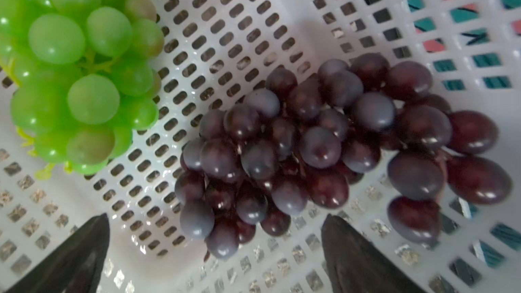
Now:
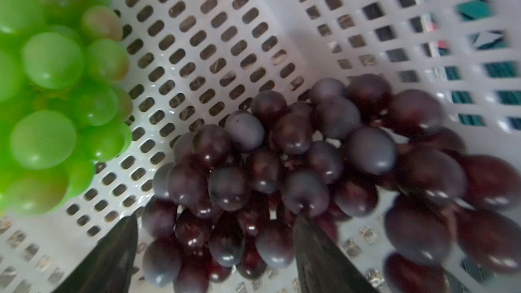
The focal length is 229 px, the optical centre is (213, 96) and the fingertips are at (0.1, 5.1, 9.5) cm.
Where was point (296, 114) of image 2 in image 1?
[306, 86]
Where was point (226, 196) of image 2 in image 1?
[250, 158]
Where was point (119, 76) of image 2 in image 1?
[155, 52]
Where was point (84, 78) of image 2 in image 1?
[128, 53]
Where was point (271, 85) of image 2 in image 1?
[282, 68]
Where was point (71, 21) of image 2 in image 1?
[117, 4]
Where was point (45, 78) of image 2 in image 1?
[103, 44]
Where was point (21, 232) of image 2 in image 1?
[53, 204]
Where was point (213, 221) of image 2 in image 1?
[237, 186]
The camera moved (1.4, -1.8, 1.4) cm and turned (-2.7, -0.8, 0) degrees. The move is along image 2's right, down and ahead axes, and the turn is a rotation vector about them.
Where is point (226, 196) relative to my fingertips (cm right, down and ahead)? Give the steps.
In image 1: (250, 158)
Lens distortion: small
Without the rotation = (250, 158) rotated by (2.7, 0.8, 0) degrees = (253, 147)
Shift in y = 147 - 196 = -49 px
Pixels from centre = 147 - 96 = 51 px
Depth = (focal length * move down - pixels from centre * move ahead) / shift = (229 * (-1.8) - 51 * 1.4) / (-49) = (-412.2 - 71.4) / (-49) = -483.6 / (-49) = 9.9 cm
Right of the camera ≈ 0.6 cm
Down from the camera ≈ 4.0 cm
Offset = (right, down, depth) - fingertips = (0.6, 4.0, 9.9) - (0.1, 5.1, 9.5) = (0.5, -1.1, 0.4) cm
Between the fingers? maybe
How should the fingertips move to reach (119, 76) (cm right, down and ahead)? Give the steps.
In image 1: (155, 52)
Lens distortion: small
Without the rotation = (155, 52) rotated by (2.7, 0.8, 0) degrees = (158, 41)
Shift in x = 158 - 119 = 39 px
Pixels from centre = 158 - 213 = -55 px
Depth = (focal length * move right - pixels from centre * move ahead) / shift = (229 * 1.4 - (-55) * 1.4) / 39 = (320.6 - (-77)) / 39 = 397.6 / 39 = 10.2 cm
Right of the camera = (x - centre x) * depth / focal length = (119 - 213) * 10.2 / 229 = -4.2 cm
Down from the camera = (y - centre y) * depth / focal length = (76 - 96) * 10.2 / 229 = -0.9 cm
Offset = (right, down, depth) - fingertips = (-4.2, -0.9, 10.2) - (0.1, 5.1, 9.5) = (-4.3, -6.0, 0.7) cm
Between the fingers? no
